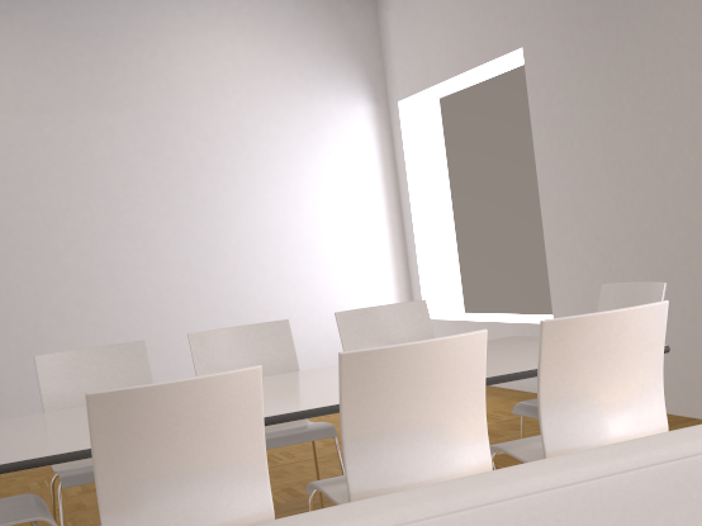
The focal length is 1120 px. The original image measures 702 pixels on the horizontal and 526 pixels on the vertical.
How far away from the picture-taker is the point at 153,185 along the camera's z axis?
31.1 feet

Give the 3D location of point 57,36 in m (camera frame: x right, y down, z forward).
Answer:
(-2.33, -1.80, 9.27)

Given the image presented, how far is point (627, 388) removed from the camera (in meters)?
3.57

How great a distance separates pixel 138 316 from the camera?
30.8 ft

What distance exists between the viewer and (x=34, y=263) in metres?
9.15

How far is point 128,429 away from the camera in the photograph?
3013 mm

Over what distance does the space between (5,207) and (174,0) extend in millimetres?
2196

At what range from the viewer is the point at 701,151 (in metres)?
6.06

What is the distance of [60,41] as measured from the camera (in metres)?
9.28

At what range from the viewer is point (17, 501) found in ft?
13.0

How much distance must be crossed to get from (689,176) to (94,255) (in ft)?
16.6

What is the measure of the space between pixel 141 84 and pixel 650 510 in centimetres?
836

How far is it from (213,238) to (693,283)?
4.60 meters

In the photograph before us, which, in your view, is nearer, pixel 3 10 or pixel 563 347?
pixel 563 347

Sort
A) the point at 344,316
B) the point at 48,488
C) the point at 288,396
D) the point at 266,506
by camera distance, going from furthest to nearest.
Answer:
the point at 48,488 > the point at 344,316 > the point at 288,396 > the point at 266,506

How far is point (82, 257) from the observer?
928 centimetres

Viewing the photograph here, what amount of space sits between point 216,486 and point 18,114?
6670 millimetres

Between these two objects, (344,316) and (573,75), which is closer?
(344,316)

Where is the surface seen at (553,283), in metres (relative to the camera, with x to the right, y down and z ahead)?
(1.41, 0.14, 7.75)

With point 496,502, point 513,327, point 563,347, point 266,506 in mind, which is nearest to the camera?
point 496,502

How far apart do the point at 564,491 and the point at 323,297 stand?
27.5ft

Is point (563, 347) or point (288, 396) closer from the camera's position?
point (563, 347)

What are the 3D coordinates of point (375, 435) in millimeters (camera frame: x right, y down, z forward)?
(73, 507, 3288)
